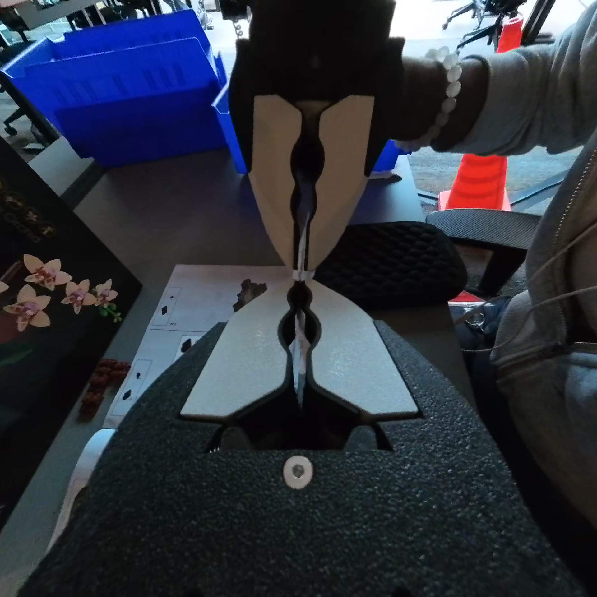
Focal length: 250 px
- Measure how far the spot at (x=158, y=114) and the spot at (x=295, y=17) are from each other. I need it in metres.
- 0.420 m
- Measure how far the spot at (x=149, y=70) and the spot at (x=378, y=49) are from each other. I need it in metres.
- 0.432 m
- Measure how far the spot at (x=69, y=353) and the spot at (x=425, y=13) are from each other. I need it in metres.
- 5.623 m
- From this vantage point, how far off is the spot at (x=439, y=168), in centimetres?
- 160.4 cm
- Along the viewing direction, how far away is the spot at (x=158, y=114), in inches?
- 16.8 in
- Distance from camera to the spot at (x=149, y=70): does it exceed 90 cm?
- no
